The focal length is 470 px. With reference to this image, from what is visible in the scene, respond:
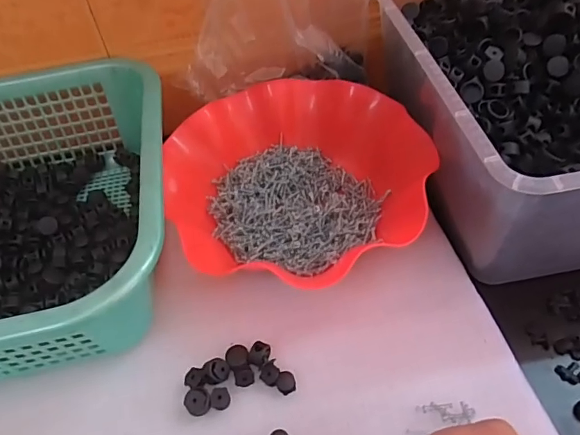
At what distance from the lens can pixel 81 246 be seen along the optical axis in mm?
402

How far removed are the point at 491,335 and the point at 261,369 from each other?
0.166 m

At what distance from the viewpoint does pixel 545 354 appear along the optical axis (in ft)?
1.108

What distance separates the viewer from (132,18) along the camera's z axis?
444 mm

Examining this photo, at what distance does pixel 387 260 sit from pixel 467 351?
8.9cm

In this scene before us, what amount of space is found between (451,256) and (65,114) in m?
0.391

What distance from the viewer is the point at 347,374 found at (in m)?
0.328

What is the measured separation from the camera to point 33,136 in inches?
18.82

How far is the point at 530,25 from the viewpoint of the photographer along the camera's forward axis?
37.3 centimetres

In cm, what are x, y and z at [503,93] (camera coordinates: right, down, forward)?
(16.0, -9.3, 35.1)

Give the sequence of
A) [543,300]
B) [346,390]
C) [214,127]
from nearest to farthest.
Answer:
[346,390], [543,300], [214,127]

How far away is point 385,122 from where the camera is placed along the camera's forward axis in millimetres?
416

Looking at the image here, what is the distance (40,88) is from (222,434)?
0.362 meters

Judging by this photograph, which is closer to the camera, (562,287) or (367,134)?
(562,287)

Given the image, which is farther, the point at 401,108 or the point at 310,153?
the point at 310,153

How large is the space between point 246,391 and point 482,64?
0.298m

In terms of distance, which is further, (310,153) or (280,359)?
(310,153)

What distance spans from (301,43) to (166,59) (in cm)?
14.3

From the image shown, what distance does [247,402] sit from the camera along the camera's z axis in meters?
0.319

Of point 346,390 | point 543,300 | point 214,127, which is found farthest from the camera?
point 214,127

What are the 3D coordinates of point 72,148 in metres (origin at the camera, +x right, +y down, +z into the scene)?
(-0.227, -0.072, 0.490)

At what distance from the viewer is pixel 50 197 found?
0.451 m

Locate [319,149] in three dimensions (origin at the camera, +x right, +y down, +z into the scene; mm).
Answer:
(29, -67, 463)
